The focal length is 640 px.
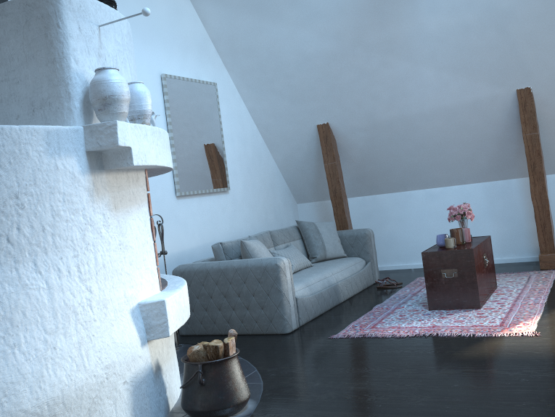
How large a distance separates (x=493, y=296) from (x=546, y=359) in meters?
2.00

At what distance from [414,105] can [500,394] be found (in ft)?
14.0

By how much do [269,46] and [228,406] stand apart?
4.49 meters

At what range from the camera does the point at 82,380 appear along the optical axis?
2894mm

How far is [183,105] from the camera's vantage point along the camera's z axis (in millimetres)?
6406

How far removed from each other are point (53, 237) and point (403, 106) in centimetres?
487

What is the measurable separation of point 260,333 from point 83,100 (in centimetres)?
271

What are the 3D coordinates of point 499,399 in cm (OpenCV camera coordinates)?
(109, 93, 320)

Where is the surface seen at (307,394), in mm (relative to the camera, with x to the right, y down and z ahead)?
(170, 1038, 3634)

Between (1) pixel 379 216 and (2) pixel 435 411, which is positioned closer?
(2) pixel 435 411

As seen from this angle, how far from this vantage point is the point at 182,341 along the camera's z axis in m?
5.43

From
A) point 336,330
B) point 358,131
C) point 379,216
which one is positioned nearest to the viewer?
point 336,330

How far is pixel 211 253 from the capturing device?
6.65m

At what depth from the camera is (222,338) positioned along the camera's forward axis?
5347 millimetres

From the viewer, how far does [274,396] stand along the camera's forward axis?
368cm

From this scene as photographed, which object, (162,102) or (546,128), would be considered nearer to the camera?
(162,102)

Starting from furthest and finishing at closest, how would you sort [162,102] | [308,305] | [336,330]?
1. [162,102]
2. [308,305]
3. [336,330]

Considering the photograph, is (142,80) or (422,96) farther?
(422,96)

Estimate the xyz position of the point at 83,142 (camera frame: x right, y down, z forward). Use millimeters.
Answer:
(-965, -331, 3189)

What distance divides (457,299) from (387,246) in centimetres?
278

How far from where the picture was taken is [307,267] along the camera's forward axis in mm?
6552

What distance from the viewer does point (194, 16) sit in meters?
6.79

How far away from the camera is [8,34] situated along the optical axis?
332 centimetres
